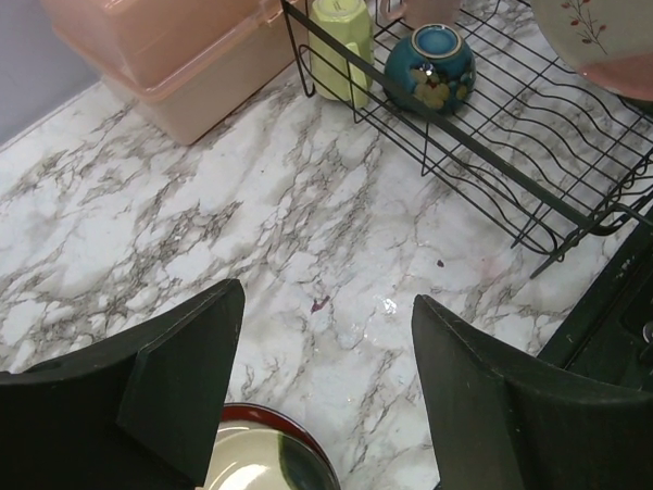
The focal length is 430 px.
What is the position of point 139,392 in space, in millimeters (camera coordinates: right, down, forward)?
(-36, 28, 81)

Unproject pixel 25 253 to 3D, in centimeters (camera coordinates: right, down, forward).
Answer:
(-38.0, 1.1, 53.8)

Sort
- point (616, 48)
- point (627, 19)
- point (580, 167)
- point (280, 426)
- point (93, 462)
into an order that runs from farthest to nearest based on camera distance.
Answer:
point (580, 167) → point (616, 48) → point (627, 19) → point (280, 426) → point (93, 462)

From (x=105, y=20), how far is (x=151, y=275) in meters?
0.272

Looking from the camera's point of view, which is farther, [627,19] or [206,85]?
[206,85]

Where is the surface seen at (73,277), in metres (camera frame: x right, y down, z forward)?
(-0.309, 0.040, 0.519)

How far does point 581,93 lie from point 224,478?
0.639 metres

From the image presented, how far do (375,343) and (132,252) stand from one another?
31.6 cm

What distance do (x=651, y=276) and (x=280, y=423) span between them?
43.2cm

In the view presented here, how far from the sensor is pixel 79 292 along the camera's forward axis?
0.509 m

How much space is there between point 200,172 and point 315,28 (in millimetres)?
237

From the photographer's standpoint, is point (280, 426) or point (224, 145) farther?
point (224, 145)

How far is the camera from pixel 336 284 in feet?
1.605

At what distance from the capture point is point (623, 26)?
0.429 meters

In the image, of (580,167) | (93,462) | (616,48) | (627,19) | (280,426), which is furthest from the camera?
(580,167)

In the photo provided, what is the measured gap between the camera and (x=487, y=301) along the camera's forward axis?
1.533ft

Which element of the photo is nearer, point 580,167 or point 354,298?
point 354,298

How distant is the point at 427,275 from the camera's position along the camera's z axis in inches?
19.11

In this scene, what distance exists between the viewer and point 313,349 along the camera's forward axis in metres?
0.460

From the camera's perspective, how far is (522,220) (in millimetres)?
505

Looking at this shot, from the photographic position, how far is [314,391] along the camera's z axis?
441mm

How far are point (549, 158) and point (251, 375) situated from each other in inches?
17.77

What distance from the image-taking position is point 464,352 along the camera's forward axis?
3.73 inches
